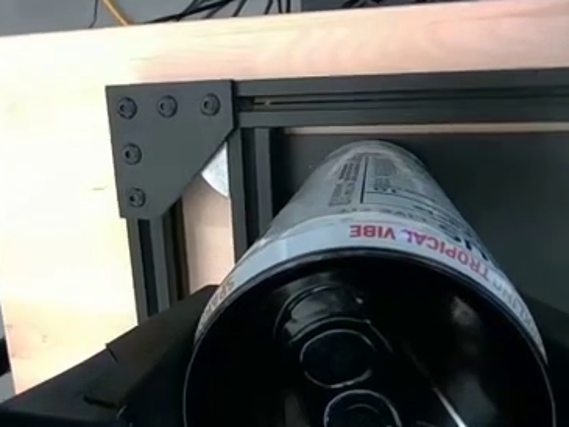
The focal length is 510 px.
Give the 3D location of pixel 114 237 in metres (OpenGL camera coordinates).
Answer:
(-0.088, -0.013, -0.267)

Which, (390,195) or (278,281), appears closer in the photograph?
(278,281)

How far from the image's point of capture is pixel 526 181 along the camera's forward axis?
7.96 inches

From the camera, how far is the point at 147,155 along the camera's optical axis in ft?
0.741

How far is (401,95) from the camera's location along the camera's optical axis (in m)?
0.195

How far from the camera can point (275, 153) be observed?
218 mm

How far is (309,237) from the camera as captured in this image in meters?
0.083

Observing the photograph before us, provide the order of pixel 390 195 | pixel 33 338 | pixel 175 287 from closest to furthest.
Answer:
pixel 390 195 < pixel 175 287 < pixel 33 338

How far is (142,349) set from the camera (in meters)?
0.074

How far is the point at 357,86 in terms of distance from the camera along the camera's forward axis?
196 millimetres

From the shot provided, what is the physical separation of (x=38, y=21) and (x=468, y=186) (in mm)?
1284

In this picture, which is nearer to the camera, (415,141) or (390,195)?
(390,195)

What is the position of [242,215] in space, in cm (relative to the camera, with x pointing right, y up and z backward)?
(-1.8, -0.1, -22.2)

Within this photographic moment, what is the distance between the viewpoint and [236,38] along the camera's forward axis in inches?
8.87

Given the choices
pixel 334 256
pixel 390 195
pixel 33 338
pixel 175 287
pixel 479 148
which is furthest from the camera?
pixel 33 338

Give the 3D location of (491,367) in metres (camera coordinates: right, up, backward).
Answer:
(0.033, -0.025, -0.078)

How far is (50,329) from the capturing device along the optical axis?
0.294 metres

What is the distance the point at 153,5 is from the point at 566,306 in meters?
1.125

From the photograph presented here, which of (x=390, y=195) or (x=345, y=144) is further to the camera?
(x=345, y=144)

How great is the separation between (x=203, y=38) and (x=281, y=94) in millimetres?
52

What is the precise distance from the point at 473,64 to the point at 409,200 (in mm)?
125

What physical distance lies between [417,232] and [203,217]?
17.6 cm
